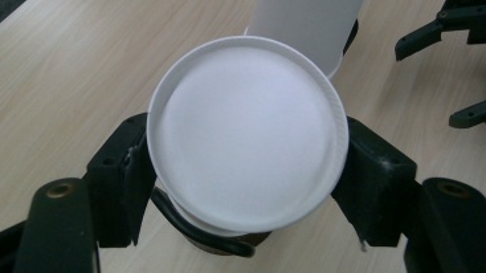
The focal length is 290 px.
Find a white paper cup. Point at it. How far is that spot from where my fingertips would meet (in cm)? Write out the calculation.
Where the fingertips would meet: pixel (235, 133), depth ≈ 11.4 cm
White paper cup: pixel (248, 133), depth ≈ 8.2 cm
Forward = object depth - fingertip depth = 8.2 - 11.4 = -3.2 cm
Right of the fingertips ≈ 0.1 cm
Down from the fingertips ≈ -0.2 cm
Distance = √(forward² + right² + down²) = √((-3.2)² + 0.1² + (-0.2)²) = 3.2 cm
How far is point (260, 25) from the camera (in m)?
0.180
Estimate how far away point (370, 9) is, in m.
0.364
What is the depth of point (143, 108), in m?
0.323
